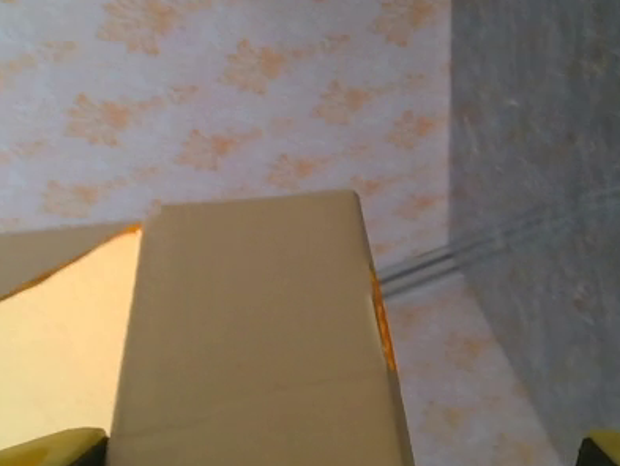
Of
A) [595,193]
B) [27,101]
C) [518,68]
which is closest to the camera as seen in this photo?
[595,193]

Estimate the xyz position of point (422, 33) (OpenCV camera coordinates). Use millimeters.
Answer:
(92, -162, 497)

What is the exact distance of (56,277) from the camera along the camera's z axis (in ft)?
0.435

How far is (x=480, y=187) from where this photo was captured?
0.565 m

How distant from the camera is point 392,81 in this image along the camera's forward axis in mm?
532

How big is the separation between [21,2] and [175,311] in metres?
0.350

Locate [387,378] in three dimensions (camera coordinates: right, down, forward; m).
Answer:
(0.012, 0.022, 0.093)

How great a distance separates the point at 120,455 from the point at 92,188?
48.0cm

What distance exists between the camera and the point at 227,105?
0.501m

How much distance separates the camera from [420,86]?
0.548 m

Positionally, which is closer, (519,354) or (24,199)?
(24,199)

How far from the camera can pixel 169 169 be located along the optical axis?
54.5 centimetres

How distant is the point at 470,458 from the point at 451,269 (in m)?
0.240

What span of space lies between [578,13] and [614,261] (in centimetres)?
14.8

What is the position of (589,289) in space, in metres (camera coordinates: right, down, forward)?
(0.190, 0.039, 0.409)

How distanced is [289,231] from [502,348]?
0.635 meters

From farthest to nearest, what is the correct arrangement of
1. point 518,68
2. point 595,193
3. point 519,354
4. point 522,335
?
1. point 519,354
2. point 522,335
3. point 518,68
4. point 595,193

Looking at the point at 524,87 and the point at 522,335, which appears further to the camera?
the point at 522,335

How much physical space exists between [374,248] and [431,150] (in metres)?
0.181

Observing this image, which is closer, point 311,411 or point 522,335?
point 311,411

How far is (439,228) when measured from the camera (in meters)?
0.777

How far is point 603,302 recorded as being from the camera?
39.3 centimetres

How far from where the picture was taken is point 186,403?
92mm
